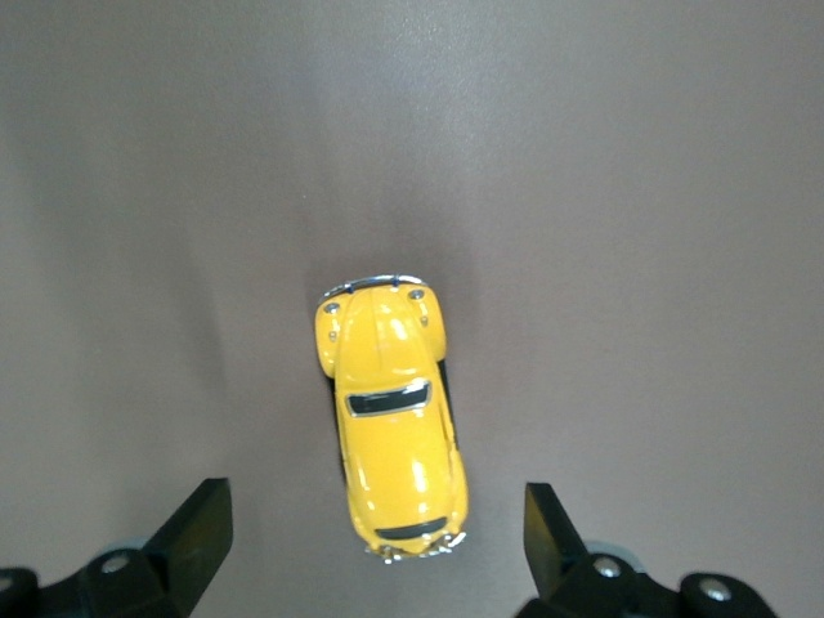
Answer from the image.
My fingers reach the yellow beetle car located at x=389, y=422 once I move 0.002 m right, 0.020 m up and 0.011 m forward.
